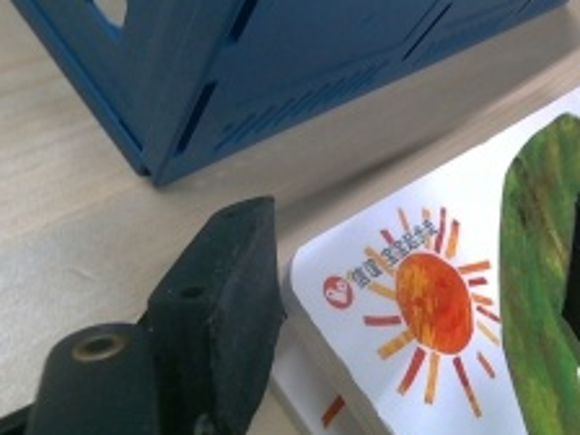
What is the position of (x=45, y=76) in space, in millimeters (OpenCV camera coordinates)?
(-56, -33, 139)

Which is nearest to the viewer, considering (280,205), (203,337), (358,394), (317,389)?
(203,337)

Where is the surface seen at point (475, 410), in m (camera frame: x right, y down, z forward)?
(0.036, 0.037, 0.106)

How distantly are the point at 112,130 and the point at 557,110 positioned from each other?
0.485ft

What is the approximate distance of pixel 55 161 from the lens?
0.132 m

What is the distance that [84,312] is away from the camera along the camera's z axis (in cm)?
12.0

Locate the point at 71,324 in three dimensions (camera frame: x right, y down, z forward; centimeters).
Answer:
(-4.2, 2.1, 11.8)

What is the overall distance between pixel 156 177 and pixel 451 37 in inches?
4.48

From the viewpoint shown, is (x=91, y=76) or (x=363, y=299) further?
(x=91, y=76)

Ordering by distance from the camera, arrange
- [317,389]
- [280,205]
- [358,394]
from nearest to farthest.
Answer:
[358,394] → [317,389] → [280,205]

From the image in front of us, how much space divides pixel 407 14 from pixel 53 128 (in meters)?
0.088

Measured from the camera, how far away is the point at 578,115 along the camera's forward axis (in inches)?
7.65

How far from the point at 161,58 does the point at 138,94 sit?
0.054 feet

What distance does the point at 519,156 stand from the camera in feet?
0.550

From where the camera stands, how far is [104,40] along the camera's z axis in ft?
0.405

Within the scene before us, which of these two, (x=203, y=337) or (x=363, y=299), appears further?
(x=363, y=299)

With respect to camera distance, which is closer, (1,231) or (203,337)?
(203,337)

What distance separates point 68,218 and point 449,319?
8.4 cm

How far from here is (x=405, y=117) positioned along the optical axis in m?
0.184

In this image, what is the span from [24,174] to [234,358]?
0.252 ft

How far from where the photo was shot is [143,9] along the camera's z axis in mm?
106

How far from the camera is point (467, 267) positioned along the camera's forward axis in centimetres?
13.0

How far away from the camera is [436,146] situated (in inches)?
7.25
